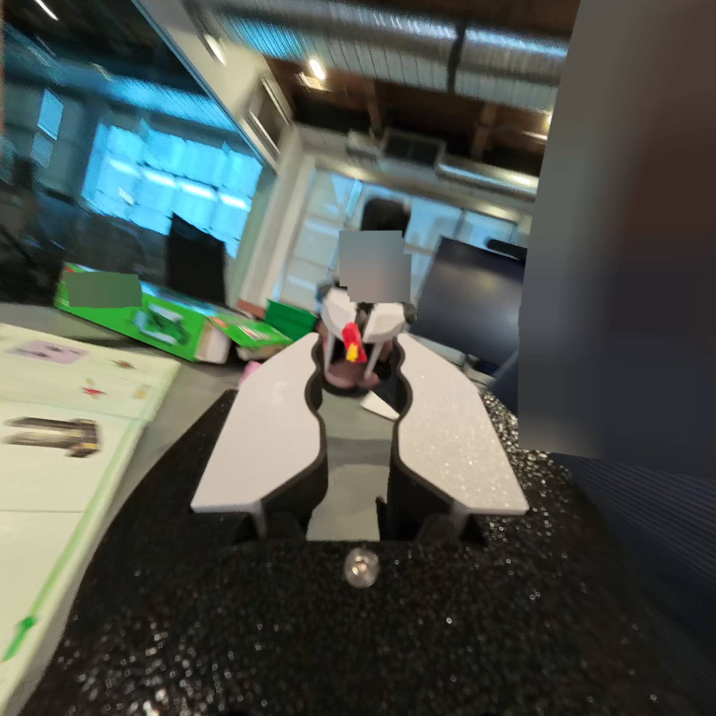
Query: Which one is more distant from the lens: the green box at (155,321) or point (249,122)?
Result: The more distant is point (249,122).
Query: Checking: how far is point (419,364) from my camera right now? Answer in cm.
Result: 10.6 cm, roughly.
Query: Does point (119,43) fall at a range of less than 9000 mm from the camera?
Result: yes
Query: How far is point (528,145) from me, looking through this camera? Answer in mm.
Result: Close to 3287 mm.
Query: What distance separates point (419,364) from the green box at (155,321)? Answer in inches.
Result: It comes to 19.5 in.
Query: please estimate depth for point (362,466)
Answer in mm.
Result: Maybe 324 mm.
